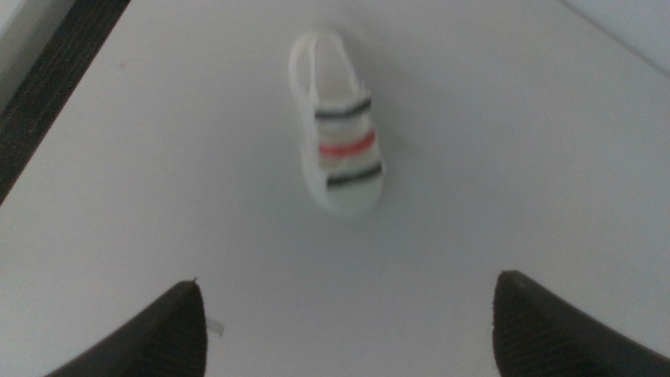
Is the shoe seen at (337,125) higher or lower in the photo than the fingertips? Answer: higher
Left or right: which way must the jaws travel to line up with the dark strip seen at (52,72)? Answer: left
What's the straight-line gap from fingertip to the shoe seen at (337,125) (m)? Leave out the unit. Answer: 0.231
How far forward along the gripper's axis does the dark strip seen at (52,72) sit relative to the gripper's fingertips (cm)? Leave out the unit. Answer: 23.5
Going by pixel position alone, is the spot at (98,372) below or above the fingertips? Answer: below
